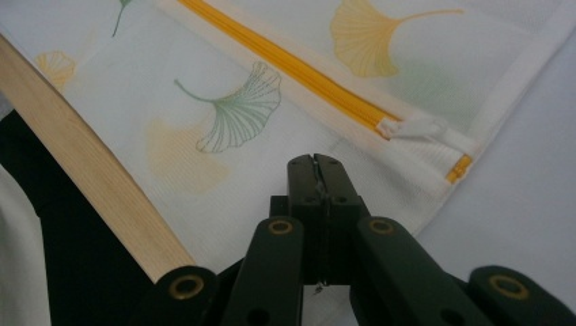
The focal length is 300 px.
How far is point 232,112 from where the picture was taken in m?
0.150

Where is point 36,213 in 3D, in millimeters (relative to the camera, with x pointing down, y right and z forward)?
(31, -153, 178)

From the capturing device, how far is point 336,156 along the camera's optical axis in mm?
131

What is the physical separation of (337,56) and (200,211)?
0.331 feet

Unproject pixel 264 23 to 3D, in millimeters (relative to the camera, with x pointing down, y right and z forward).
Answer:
(-78, -13, 166)

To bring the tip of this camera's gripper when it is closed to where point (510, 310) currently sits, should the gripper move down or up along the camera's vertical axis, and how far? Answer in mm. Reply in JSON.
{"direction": "down", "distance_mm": 17}

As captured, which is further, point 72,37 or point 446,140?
point 72,37

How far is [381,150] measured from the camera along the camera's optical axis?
12.5 cm

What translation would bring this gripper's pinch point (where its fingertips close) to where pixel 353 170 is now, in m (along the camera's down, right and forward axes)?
(-0.003, 0.019, 0.014)

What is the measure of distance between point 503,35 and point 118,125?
0.651 ft

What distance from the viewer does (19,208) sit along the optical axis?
0.594 feet

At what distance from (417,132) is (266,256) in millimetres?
91

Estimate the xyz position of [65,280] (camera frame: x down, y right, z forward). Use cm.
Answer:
(6.4, -12.0, 15.9)

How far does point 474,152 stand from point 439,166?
17 millimetres

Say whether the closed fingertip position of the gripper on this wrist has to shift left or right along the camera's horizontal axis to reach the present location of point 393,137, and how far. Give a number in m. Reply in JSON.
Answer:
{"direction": "right", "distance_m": 0.036}

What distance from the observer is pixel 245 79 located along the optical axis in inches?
6.10

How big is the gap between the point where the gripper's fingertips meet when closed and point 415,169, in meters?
0.043

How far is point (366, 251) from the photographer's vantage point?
0.062 meters

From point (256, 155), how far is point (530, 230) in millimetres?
112

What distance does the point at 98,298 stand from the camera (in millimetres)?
151

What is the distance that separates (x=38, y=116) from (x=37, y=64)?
0.034 meters

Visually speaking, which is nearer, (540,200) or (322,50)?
(540,200)

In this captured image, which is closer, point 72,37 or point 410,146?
point 410,146

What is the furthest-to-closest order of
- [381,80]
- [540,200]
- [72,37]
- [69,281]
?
[72,37], [69,281], [381,80], [540,200]

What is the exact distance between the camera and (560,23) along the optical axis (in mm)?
133

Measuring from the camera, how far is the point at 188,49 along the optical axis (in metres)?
0.171

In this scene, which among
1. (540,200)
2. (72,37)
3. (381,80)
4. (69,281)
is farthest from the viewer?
(72,37)
